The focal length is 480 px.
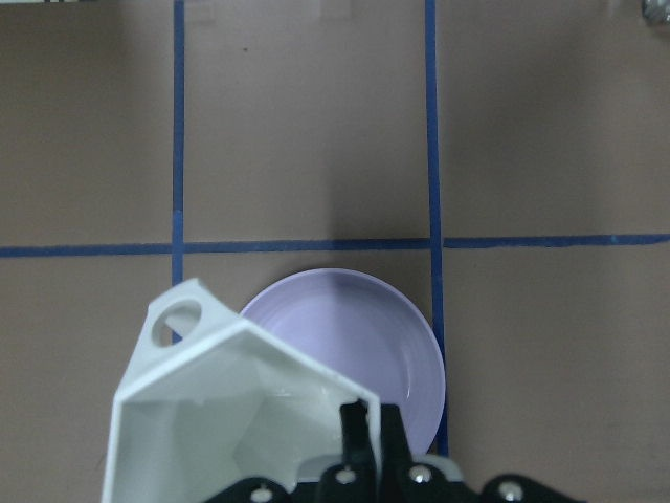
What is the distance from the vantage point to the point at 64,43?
45.4cm

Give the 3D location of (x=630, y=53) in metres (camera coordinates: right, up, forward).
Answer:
(0.280, 0.189, 0.463)

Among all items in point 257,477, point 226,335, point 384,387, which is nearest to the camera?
point 257,477

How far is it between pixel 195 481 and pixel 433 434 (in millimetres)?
288

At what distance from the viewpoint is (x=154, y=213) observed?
44.8cm

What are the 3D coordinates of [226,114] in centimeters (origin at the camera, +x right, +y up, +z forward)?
(-10.6, 12.7, 45.4)

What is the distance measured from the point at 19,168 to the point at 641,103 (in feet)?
1.93

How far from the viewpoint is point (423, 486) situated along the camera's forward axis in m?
0.11

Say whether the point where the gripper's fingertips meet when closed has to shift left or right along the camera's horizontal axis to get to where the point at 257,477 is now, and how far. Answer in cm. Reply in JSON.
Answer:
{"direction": "left", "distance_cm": 3.0}

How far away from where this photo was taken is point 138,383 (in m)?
0.16

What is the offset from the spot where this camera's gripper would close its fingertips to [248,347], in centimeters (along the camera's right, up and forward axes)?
(-4.6, 2.3, 2.0)

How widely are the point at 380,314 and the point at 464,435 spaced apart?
0.14 meters

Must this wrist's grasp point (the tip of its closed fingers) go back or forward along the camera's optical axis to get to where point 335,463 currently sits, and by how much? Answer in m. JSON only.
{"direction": "back", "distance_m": 0.041}

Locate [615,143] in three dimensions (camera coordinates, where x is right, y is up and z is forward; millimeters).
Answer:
(262, 102, 459)

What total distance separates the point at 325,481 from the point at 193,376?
0.07 metres

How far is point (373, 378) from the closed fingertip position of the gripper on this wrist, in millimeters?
283

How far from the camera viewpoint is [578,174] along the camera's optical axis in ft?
1.50

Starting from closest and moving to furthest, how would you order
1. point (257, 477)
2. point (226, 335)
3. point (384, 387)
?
point (257, 477) → point (226, 335) → point (384, 387)

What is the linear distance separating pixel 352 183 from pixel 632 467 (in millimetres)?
368

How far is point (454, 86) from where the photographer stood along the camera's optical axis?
45.9 cm

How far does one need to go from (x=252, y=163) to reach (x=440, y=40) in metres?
0.21

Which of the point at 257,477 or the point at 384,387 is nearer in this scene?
the point at 257,477

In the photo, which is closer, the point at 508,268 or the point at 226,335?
the point at 226,335

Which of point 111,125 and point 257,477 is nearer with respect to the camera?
point 257,477

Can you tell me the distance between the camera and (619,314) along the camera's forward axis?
45.1cm

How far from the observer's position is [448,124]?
457mm

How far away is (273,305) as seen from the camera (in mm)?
429
